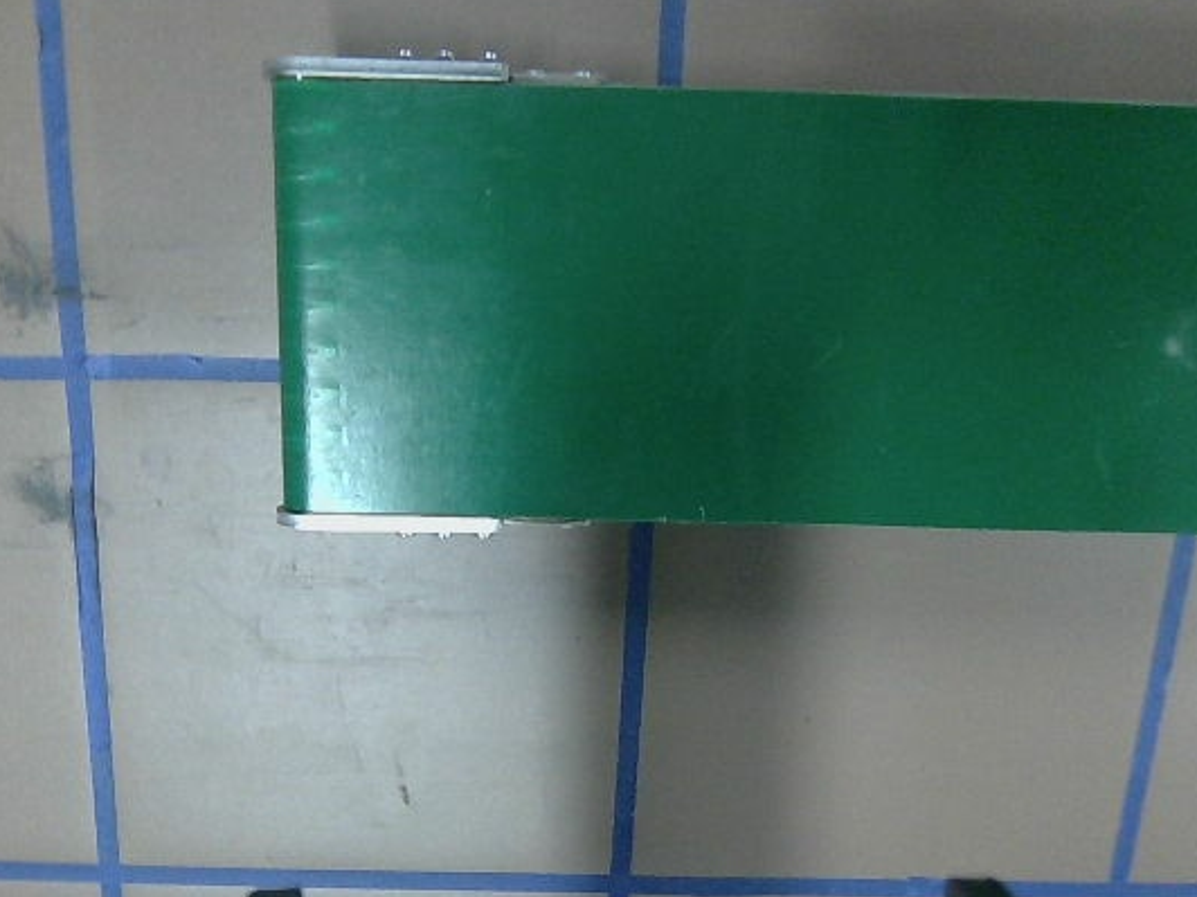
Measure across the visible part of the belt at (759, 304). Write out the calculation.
Physical span ≈ 14.6 cm
Endpoints: (752, 521), (766, 92)
Span in the image = √((766 − 752)² + (521 − 92)²) = 429 px
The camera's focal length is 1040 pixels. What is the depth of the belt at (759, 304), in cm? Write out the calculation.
Distance from the camera = focal length × physical span ÷ span in the image = 1040 × 14.6 ÷ 429 = 35.4 cm
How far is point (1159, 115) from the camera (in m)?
0.349
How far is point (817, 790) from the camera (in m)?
0.485
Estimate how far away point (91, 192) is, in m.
0.419
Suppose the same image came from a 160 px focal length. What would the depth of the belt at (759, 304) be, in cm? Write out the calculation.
Distance from the camera = focal length × physical span ÷ span in the image = 160 × 14.6 ÷ 429 = 5.4 cm
